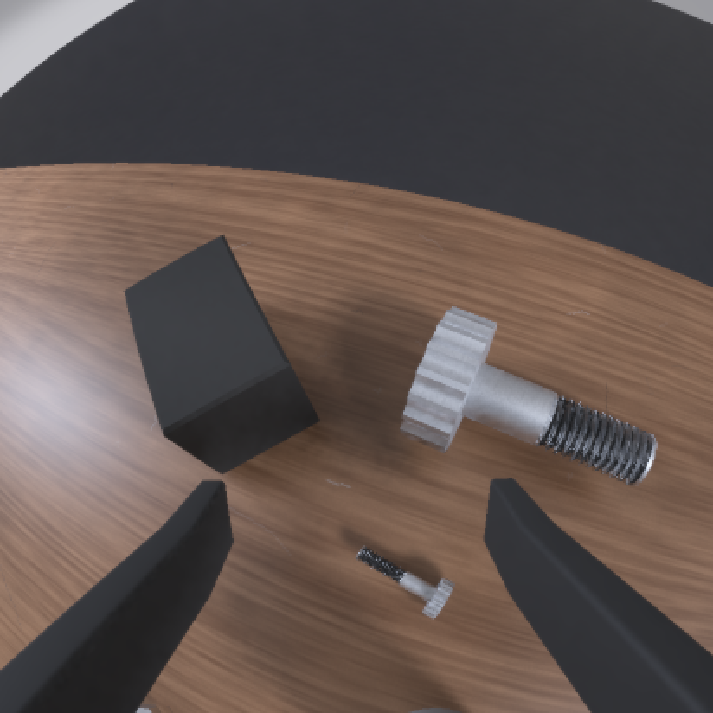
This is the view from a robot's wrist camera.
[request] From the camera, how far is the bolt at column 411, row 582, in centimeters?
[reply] Approx. 13.2 cm.
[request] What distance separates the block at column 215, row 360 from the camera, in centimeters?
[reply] Approx. 13.4 cm.
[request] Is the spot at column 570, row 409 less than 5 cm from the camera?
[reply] No.
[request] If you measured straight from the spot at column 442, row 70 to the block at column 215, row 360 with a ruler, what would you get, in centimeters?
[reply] Approx. 185.0 cm.
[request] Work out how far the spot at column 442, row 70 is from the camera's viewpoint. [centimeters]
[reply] Approx. 152.2 cm.
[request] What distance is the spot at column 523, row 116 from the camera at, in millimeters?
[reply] Approx. 1312 mm.
